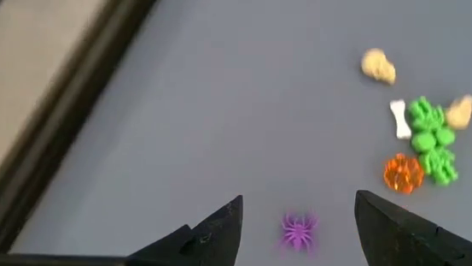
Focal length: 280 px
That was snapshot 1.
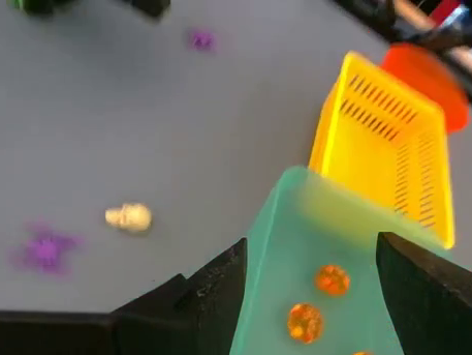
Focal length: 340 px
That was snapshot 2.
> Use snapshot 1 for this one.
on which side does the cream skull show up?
Right.
